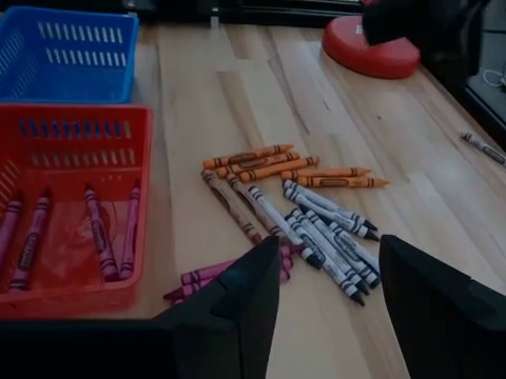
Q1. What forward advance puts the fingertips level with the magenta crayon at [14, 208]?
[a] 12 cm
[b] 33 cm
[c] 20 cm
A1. [a] 12 cm

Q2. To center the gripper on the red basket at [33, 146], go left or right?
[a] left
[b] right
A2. [a] left

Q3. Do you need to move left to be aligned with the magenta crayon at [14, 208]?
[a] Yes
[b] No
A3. [a] Yes

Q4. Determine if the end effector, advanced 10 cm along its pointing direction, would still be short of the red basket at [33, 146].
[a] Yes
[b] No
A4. [a] Yes

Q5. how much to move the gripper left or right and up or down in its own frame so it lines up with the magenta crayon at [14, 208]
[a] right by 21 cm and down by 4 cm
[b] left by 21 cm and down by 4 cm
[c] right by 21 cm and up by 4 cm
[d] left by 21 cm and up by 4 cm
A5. [b] left by 21 cm and down by 4 cm

